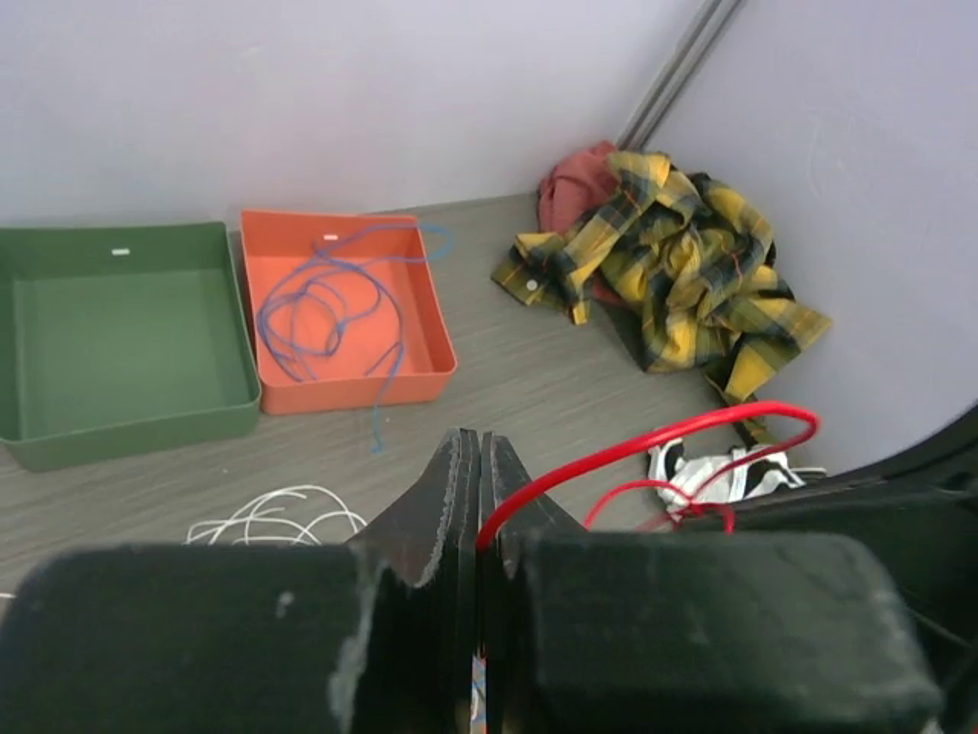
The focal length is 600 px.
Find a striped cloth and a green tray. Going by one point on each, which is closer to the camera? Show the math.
Striped cloth: pixel (677, 240), depth ≈ 67.5 cm
Green tray: pixel (127, 358), depth ≈ 53.6 cm
Comparison: 53.6 < 67.5
Closer: green tray
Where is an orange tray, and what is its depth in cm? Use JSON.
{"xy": [277, 237], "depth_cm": 62.2}
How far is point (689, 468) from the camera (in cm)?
64.5
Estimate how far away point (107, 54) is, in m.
0.440
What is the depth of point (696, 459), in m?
0.653
